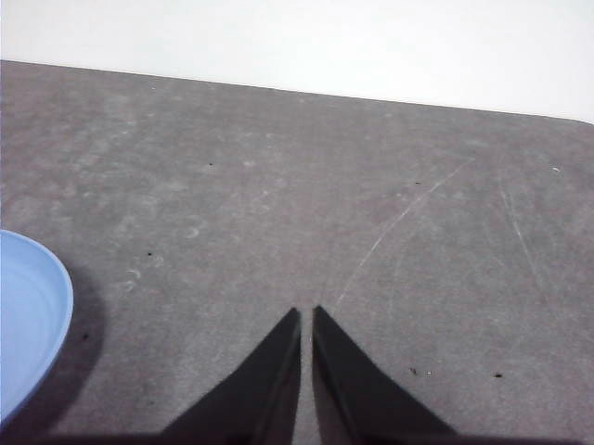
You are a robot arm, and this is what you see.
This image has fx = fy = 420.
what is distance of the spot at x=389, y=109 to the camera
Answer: 25.9 inches.
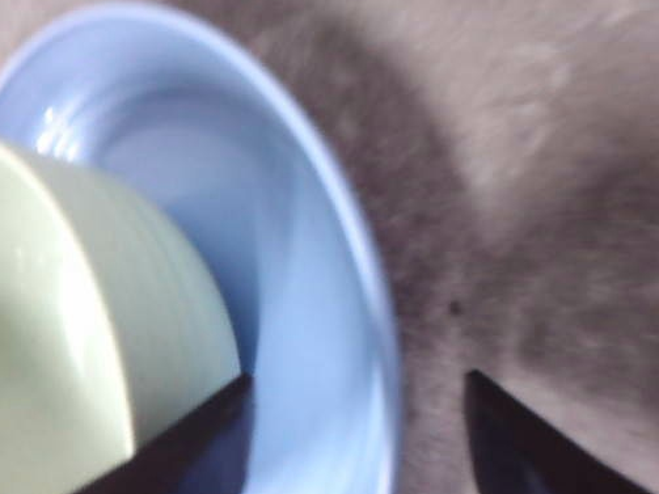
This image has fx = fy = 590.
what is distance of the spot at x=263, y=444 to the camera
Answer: 6.8 inches.
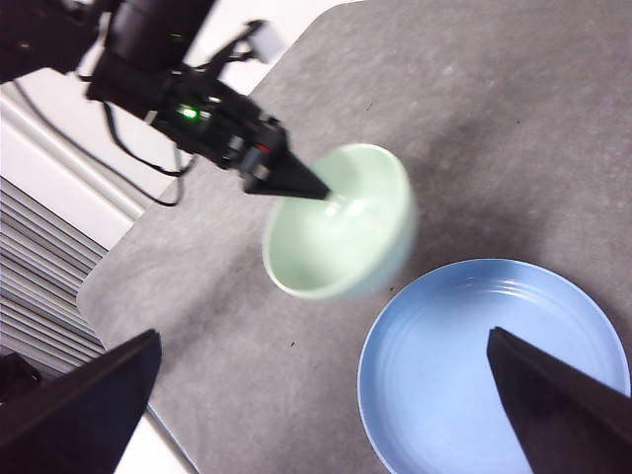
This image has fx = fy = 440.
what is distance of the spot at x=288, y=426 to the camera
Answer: 16.5 inches.
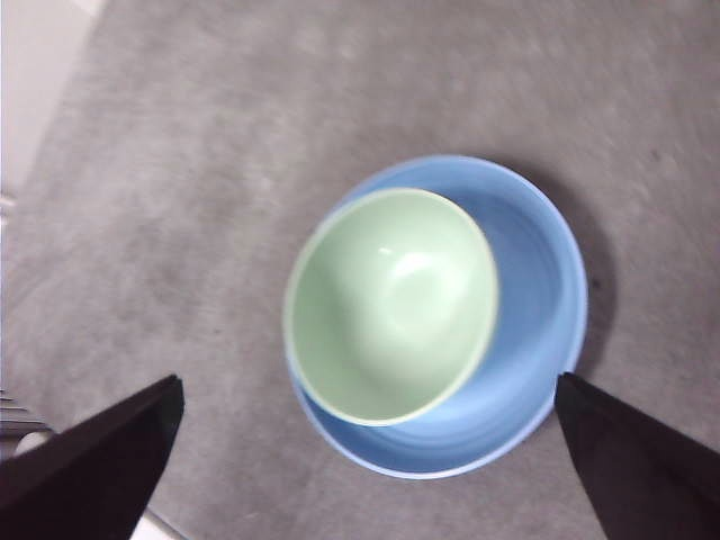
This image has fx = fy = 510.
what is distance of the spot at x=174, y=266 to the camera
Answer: 19.2 inches.
